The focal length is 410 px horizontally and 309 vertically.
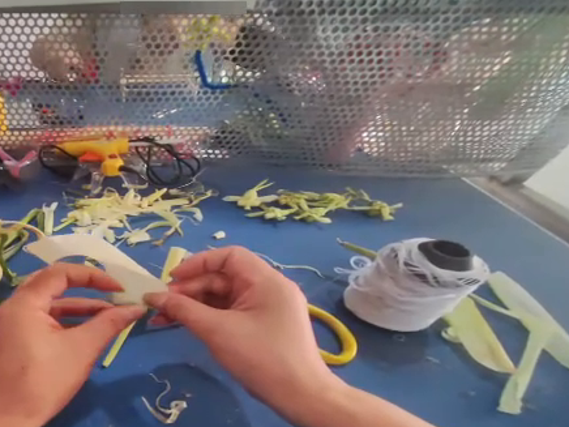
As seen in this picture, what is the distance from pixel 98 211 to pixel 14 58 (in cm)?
75.7

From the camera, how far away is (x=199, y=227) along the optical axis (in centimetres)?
49.9

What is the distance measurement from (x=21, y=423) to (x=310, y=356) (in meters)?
0.158

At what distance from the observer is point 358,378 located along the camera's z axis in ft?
1.159

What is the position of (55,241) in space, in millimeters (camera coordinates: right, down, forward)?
(-115, 15, 202)

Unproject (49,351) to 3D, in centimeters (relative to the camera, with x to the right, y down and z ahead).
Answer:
(-11.0, 9.0, 17.7)

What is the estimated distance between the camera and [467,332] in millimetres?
422

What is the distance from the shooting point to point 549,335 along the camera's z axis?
0.463 metres

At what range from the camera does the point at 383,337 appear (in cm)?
40.7

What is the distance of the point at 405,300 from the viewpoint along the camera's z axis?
0.378 meters

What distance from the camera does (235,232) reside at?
510 millimetres

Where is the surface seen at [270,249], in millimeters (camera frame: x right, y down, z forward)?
(-13, 50, 500)

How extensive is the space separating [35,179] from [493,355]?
1.743 ft

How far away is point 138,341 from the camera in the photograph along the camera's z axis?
31.4 cm

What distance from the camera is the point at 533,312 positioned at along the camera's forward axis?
49.0 centimetres
